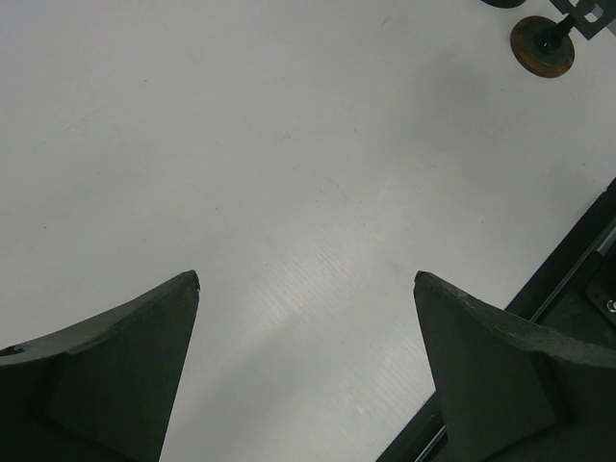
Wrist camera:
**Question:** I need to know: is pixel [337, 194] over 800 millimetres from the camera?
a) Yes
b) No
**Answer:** b

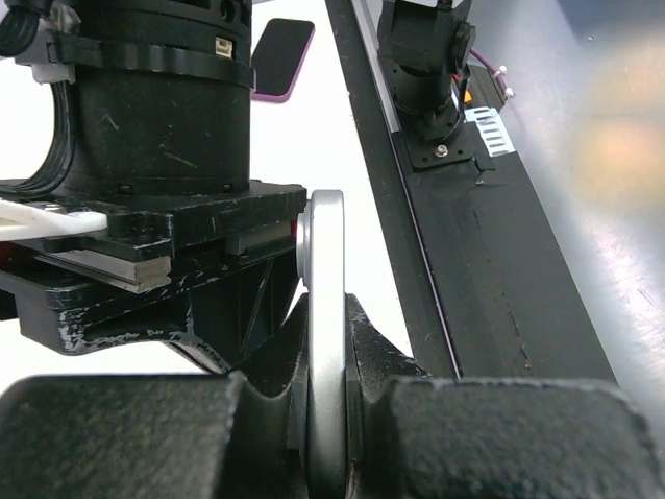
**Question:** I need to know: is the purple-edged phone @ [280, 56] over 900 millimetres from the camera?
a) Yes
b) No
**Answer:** b

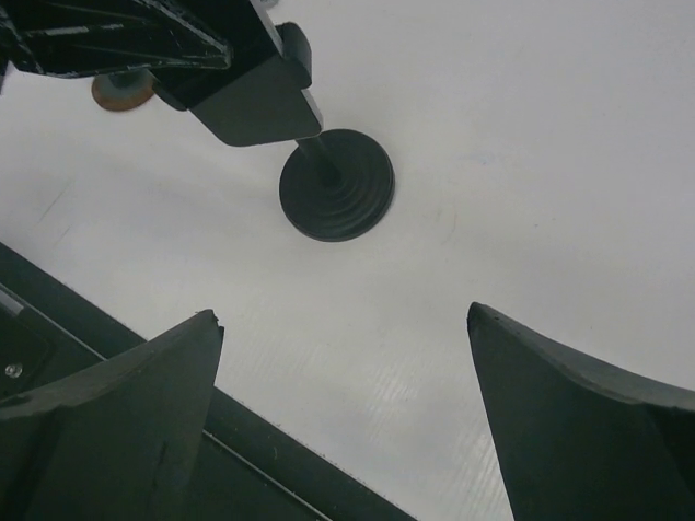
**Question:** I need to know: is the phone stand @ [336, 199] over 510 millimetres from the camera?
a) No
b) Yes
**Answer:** a

